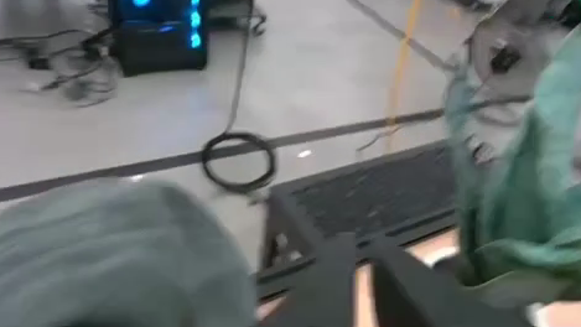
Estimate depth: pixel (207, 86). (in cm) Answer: It's roughly 221.5 centimeters from the lens.
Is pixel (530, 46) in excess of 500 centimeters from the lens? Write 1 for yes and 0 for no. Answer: 0
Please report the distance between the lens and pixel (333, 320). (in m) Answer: About 0.061 meters.
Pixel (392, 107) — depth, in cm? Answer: Around 232.0 centimeters.
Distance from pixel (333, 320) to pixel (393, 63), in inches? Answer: approx 114.1 inches
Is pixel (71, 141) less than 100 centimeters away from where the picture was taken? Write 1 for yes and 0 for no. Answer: 0
